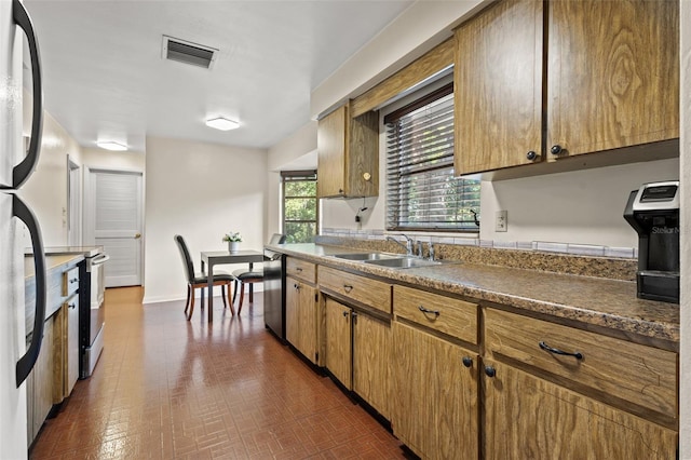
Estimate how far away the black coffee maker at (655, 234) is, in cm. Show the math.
Opposite edges: (651, 182), (652, 300)
Actual size ≈ 35.1 cm
Apparent size = √((652 − 651)² + (300 − 182)²) = 118 px
Focal length ≈ 340 px
Depth = focal length × actual size ÷ apparent size = 340 × 35.1 ÷ 118 = 101.1 cm
